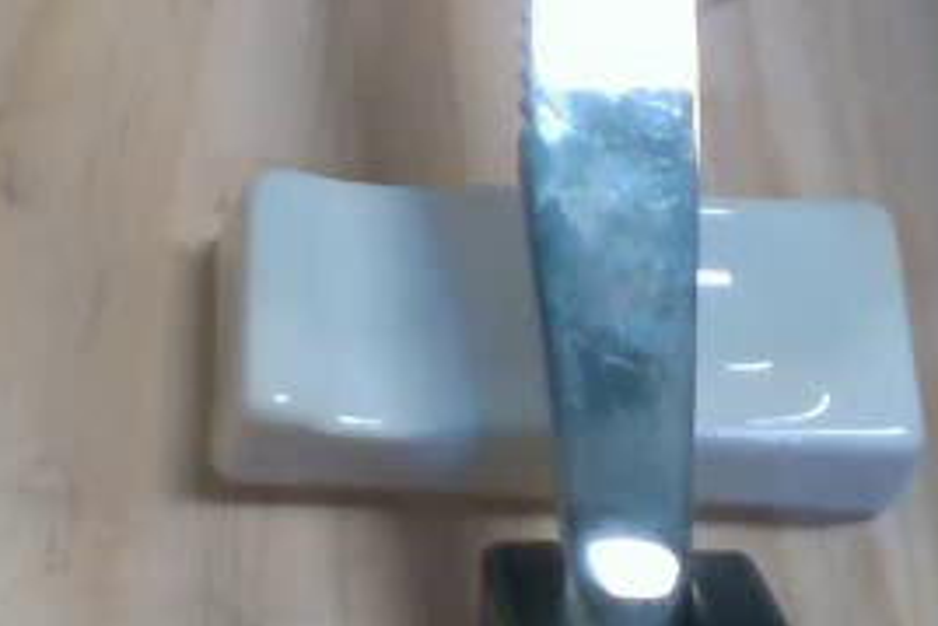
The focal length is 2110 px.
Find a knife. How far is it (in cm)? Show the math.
Location: (610, 134)
Edges: (523, 162), (694, 162)
Size in the image = 694 - 523 = 171 px
True size: about 1.5 cm
Depth = focal length * true size / size in the image = 2110 * 1.5 / 171 = 18.5 cm
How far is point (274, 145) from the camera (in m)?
0.254
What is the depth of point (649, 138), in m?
0.190
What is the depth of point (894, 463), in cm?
22.4
